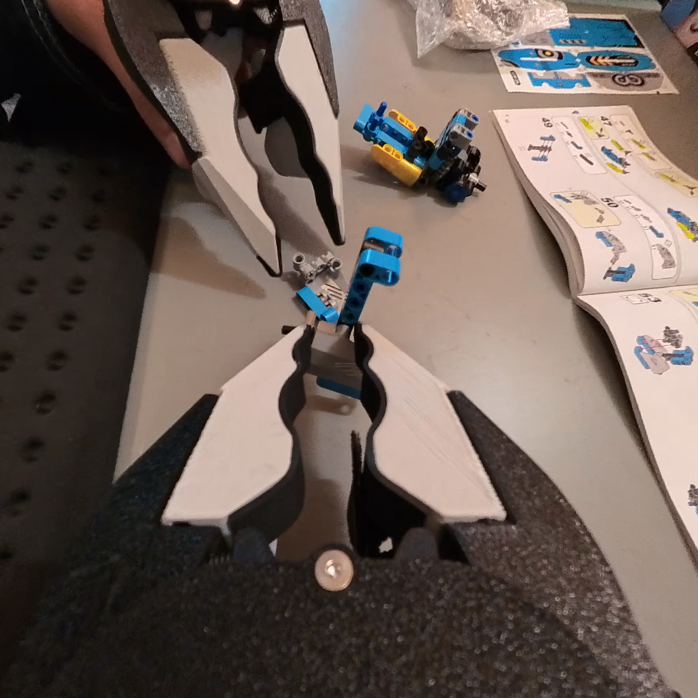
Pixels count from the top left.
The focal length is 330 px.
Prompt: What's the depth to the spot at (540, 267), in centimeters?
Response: 23.3 centimeters

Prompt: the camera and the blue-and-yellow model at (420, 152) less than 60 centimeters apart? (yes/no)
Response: Yes

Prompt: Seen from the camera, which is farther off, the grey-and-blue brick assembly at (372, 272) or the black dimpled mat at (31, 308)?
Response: The black dimpled mat

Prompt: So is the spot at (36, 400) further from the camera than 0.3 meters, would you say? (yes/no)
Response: No

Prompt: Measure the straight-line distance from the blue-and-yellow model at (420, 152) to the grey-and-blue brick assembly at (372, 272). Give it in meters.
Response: 0.170 meters

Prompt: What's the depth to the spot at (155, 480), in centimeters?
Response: 6.7 centimeters

